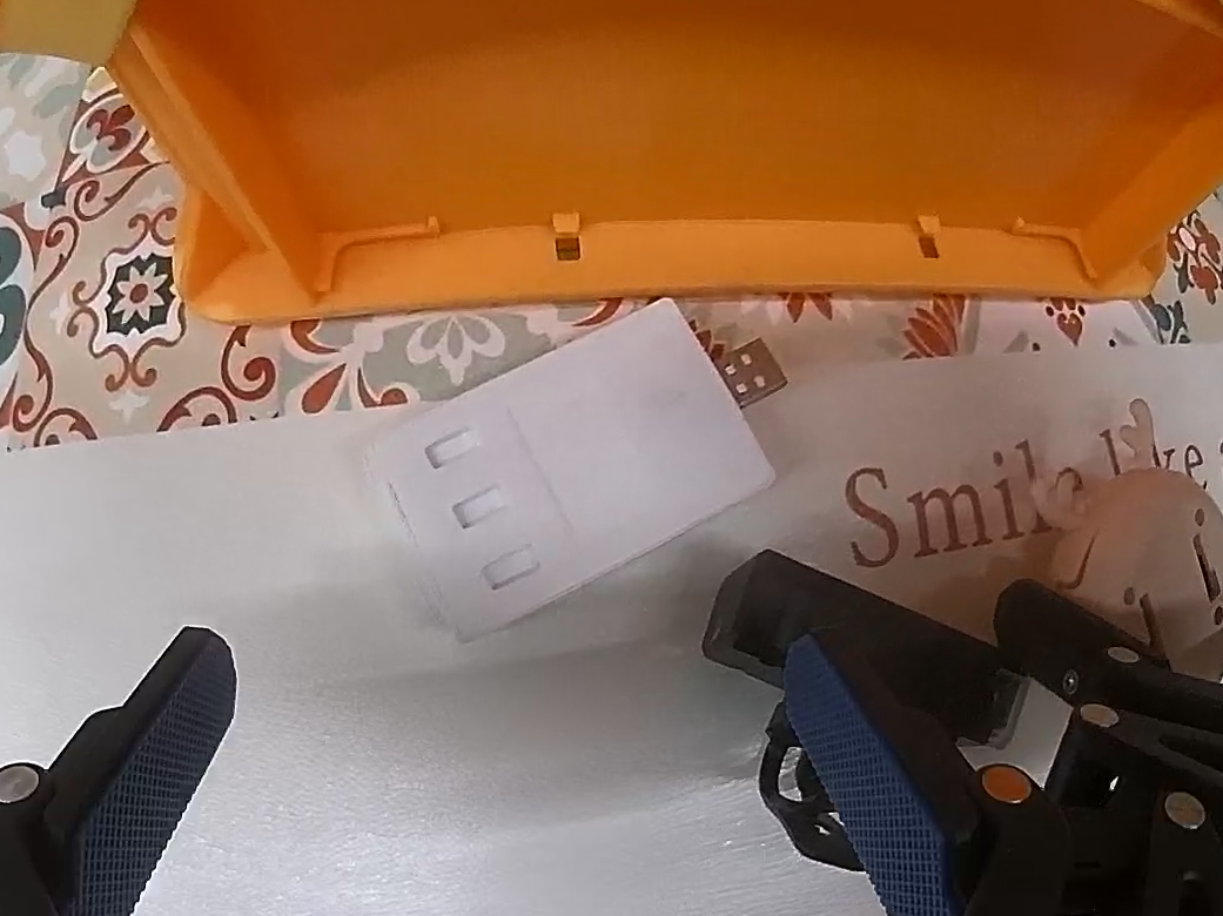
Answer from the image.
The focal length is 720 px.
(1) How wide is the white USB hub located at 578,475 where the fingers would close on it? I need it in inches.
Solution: 1.9 in
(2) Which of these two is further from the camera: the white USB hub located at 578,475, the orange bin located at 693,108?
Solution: the white USB hub
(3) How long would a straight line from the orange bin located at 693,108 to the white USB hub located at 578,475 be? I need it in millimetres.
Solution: 78 mm
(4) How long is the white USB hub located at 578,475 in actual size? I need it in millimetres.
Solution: 76 mm
